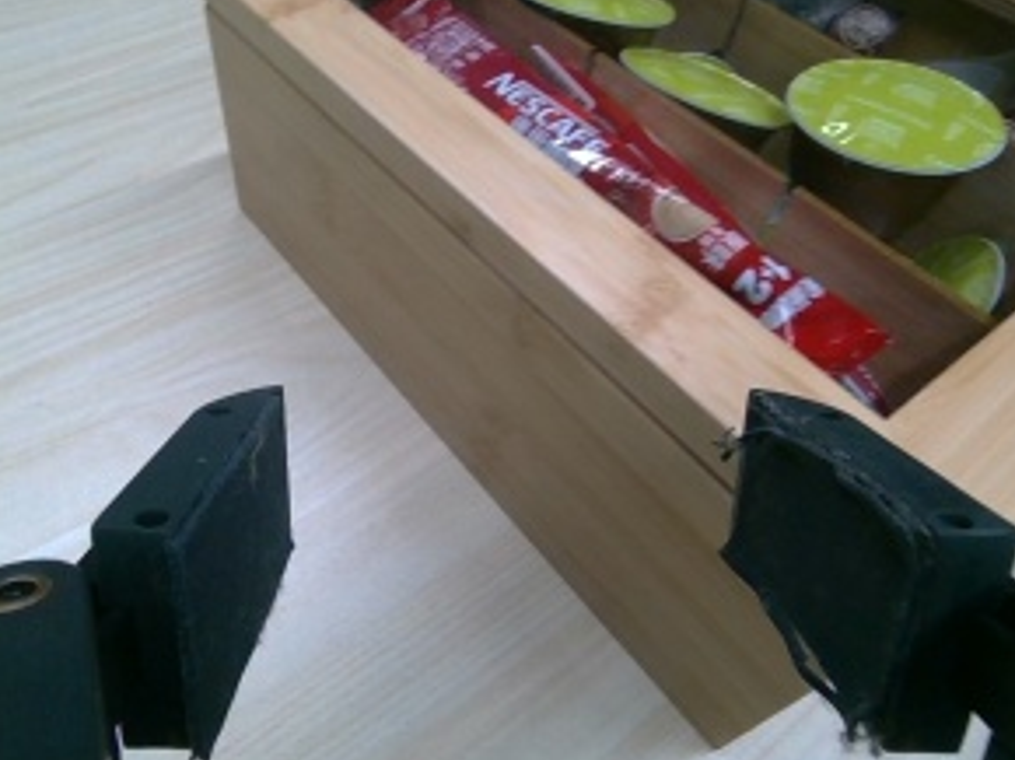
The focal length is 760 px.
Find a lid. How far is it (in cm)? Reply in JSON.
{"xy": [901, 117], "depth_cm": 19.2}
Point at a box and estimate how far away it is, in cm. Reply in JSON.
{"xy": [568, 351], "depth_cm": 15.0}
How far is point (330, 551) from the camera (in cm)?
19.8
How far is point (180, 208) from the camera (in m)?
0.27
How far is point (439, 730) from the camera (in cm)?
17.4
